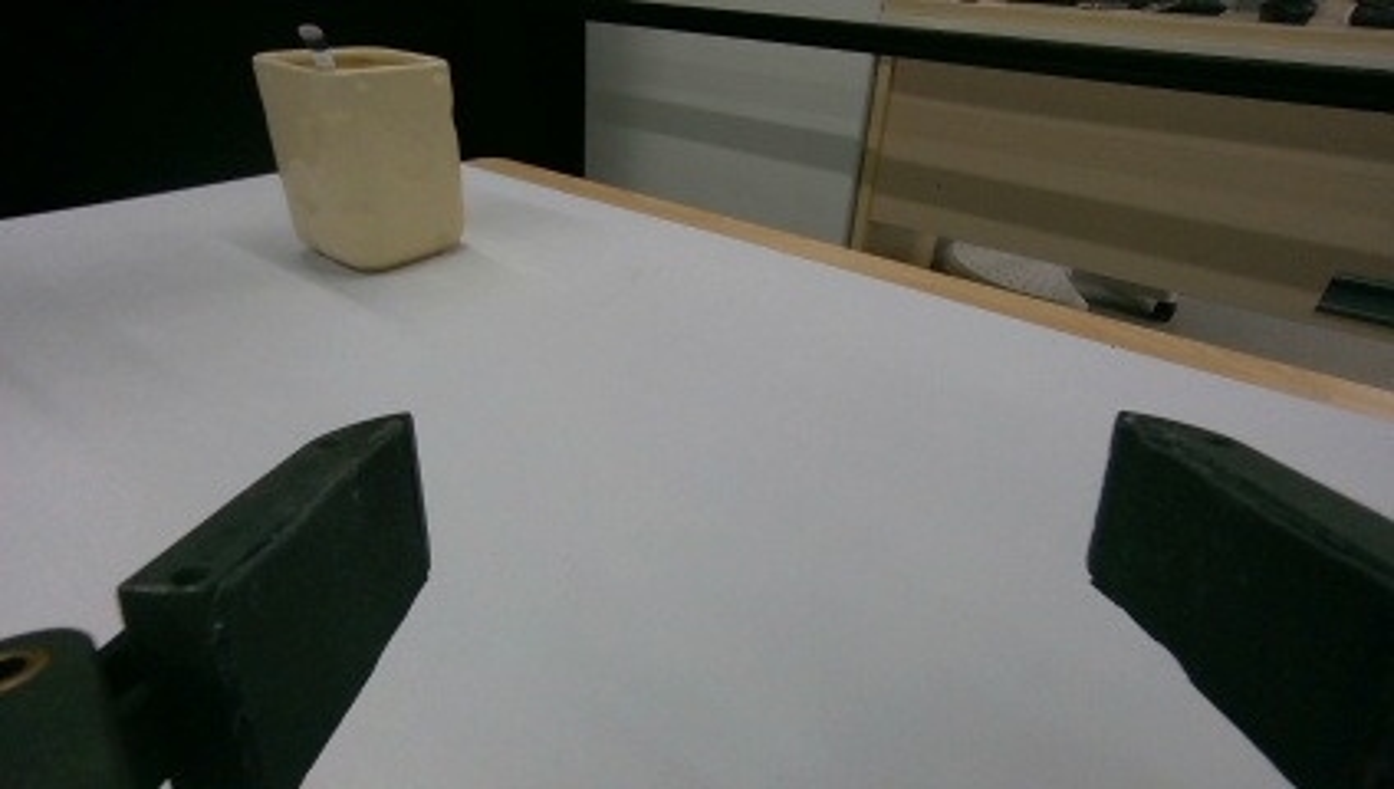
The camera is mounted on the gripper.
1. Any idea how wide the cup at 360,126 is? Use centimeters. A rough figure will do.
Just about 10 centimeters.
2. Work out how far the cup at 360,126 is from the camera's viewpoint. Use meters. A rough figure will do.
Somewhere near 0.37 meters.
